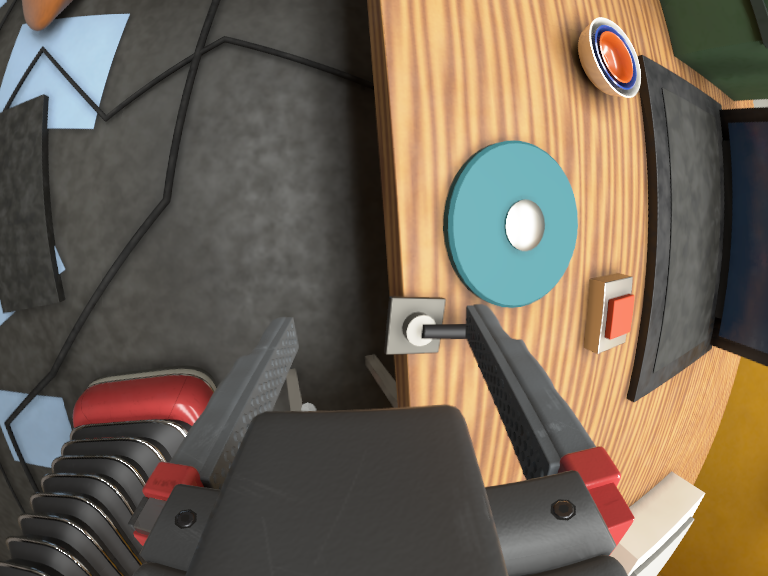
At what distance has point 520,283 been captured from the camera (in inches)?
15.99

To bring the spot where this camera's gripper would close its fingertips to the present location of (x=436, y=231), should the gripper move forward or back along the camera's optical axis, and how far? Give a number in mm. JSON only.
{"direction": "forward", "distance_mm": 209}

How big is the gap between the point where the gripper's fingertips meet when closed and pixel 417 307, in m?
0.215

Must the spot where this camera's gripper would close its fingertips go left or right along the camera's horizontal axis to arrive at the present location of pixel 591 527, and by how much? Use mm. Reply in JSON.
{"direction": "right", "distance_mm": 36}

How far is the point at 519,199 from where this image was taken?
1.256ft

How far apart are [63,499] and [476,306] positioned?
91.7cm

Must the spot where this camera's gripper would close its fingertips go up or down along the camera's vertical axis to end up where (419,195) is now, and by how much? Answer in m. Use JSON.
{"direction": "up", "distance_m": 0.115}

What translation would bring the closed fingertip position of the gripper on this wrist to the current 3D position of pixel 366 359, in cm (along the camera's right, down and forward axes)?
(-5.8, 22.7, 104.8)

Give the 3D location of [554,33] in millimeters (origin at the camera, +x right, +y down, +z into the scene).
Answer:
(237, -354, 371)

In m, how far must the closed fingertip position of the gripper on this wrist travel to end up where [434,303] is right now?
0.224

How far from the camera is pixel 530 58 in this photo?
36.8cm

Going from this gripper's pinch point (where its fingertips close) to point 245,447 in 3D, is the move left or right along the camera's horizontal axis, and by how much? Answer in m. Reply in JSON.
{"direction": "left", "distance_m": 0.016}

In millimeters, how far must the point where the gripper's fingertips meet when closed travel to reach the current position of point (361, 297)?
1022

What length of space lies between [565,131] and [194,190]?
3.235 ft

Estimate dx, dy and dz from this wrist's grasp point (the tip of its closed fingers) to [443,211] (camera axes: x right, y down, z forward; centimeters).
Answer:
(6.5, -10.0, 20.7)

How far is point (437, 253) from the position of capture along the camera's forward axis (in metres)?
0.382

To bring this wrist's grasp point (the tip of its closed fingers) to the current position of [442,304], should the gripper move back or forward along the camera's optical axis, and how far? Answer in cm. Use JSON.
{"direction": "forward", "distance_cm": 22.0}

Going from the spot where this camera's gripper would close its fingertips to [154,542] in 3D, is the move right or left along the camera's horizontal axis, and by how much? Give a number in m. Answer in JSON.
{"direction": "left", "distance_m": 0.039}

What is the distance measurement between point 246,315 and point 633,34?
123.2 centimetres

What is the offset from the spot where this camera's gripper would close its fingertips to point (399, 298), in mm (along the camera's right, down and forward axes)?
(18, -8, 203)
